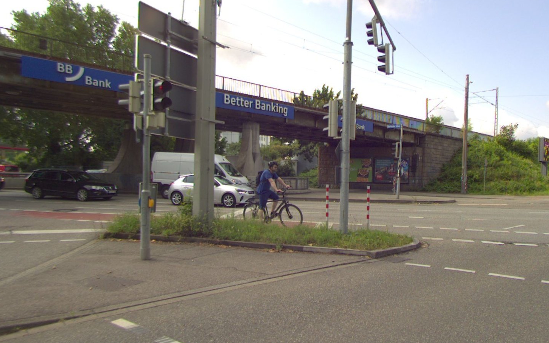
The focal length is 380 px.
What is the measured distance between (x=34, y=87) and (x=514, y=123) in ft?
181

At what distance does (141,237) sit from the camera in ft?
27.5

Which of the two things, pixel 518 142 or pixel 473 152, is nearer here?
pixel 473 152

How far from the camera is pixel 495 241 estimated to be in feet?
28.5

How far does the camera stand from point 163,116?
879 cm

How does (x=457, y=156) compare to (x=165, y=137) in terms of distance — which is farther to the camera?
(x=457, y=156)

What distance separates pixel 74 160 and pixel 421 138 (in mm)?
46071

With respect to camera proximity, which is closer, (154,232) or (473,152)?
(154,232)

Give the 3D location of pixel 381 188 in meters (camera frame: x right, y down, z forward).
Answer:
(11.77, 1.72, 40.39)

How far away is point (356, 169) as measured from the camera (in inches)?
1619

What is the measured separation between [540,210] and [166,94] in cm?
1686

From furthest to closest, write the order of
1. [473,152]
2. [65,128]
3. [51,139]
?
1. [51,139]
2. [65,128]
3. [473,152]

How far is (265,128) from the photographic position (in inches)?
1268

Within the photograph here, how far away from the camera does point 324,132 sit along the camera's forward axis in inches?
332

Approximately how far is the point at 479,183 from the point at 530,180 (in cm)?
574

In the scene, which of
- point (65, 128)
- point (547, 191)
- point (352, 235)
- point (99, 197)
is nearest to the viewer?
point (352, 235)

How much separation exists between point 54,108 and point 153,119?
67.5ft

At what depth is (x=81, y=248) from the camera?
26.0ft

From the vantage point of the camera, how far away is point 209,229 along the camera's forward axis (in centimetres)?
853

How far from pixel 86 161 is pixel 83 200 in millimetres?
39848

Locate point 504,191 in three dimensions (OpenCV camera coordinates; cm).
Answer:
(2350, 192, 3683)

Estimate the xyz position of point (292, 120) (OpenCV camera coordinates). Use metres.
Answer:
(1.44, -3.82, 29.49)

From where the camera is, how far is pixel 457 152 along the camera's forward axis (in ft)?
144
